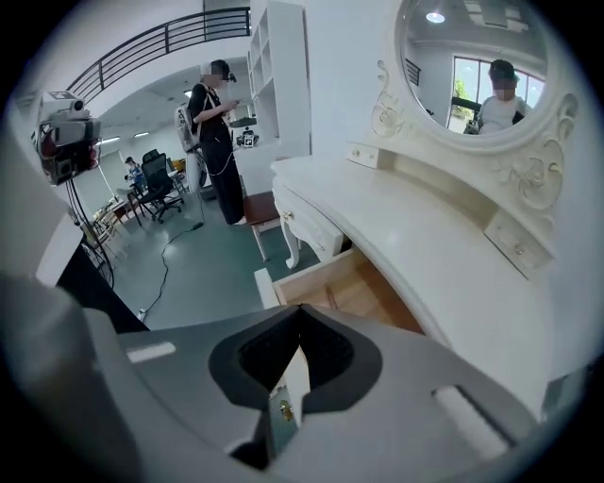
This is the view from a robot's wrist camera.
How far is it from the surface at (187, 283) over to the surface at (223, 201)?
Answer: About 0.91 metres
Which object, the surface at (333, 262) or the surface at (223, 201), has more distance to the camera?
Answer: The surface at (223, 201)
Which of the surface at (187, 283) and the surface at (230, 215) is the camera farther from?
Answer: The surface at (230, 215)
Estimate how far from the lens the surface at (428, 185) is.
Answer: About 0.37 metres
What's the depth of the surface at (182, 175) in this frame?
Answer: About 3.02 metres
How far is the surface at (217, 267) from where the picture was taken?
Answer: About 1.22 metres
